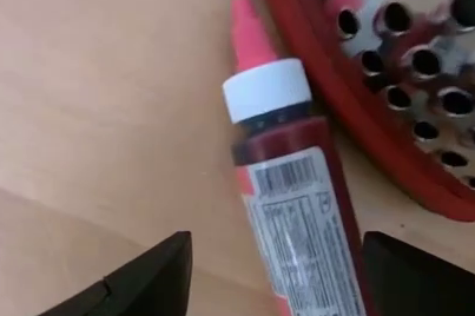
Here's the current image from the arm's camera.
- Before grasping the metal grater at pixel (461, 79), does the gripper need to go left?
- No
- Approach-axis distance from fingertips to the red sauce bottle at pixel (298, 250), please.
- 0.8 centimeters
